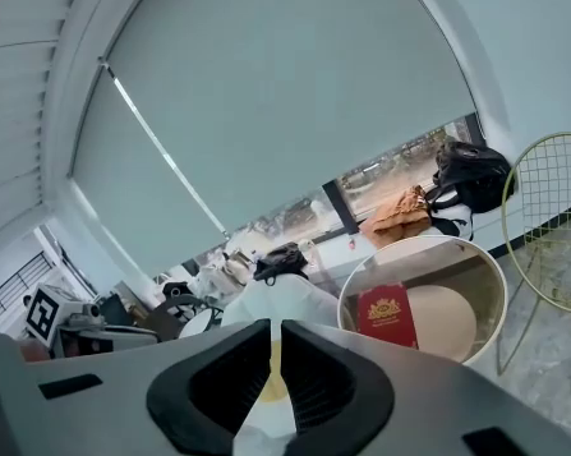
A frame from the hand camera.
Please report the distance between the lens and the spot at x=233, y=83.
A: 59.0cm B: 89.0cm
B
Please report the distance between the lens and the spot at x=137, y=285.
A: 726.3cm B: 397.8cm C: 217.9cm D: 119.3cm
C
Please report the distance between the lens and the spot at x=219, y=58.
A: 140.8cm B: 28.3cm C: 48.4cm D: 82.5cm
D
Please report the distance between the lens and the spot at x=348, y=348.
A: 3.6cm B: 7.4cm C: 5.2cm
B
